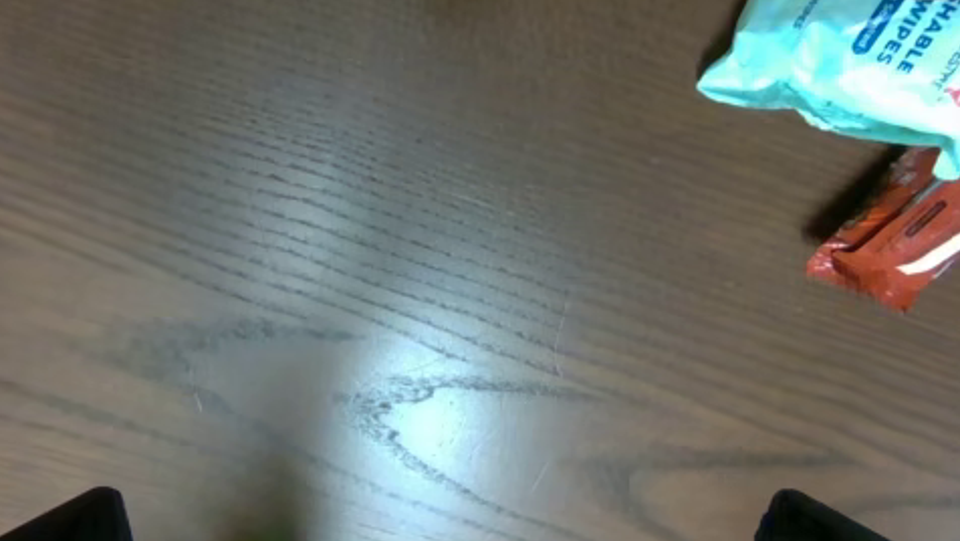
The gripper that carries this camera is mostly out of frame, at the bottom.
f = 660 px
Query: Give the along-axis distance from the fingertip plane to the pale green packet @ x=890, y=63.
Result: About 12.3 centimeters
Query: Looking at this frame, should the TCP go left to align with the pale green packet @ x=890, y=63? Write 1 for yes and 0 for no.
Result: 0
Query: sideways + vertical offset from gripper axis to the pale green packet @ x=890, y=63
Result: Right by 12.8 centimeters and up by 5.0 centimeters
